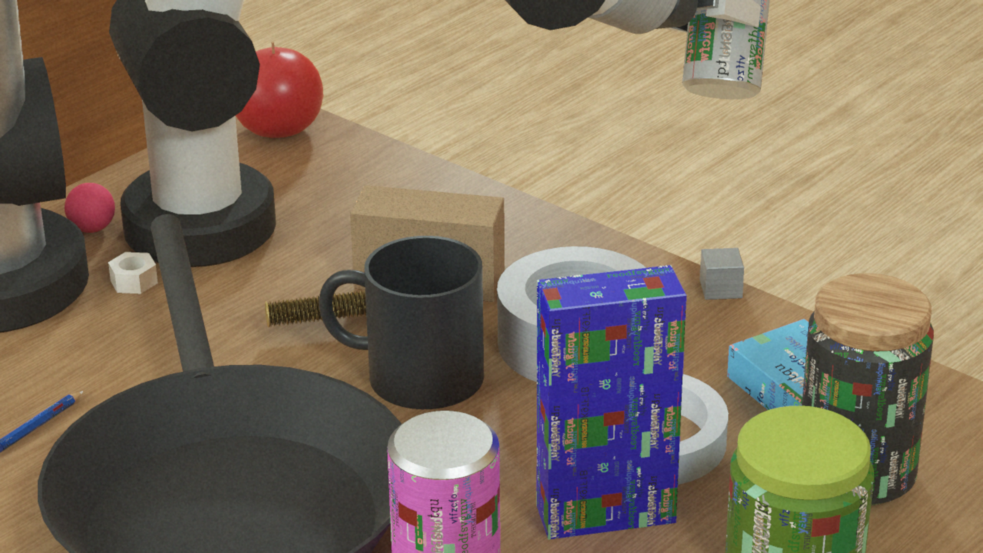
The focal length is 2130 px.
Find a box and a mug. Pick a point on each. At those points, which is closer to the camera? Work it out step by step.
Box: at (609, 400), depth ~ 132.1 cm
Mug: at (418, 329), depth ~ 146.0 cm
Compare the depths: 132.1 < 146.0
Closer: box
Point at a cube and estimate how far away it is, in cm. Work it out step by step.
Pixel: (722, 273)
Edge pixels: (721, 248), (721, 298)
Size in the image = 298 - 248 = 50 px
Actual size ~ 3.8 cm
Distance = focal length * actual size / size in the image = 2130 * 3.8 / 50 = 161.9 cm
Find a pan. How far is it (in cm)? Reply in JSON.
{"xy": [220, 453], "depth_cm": 144.7}
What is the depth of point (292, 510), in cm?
139.3
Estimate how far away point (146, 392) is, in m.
1.445
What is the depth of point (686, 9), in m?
1.711
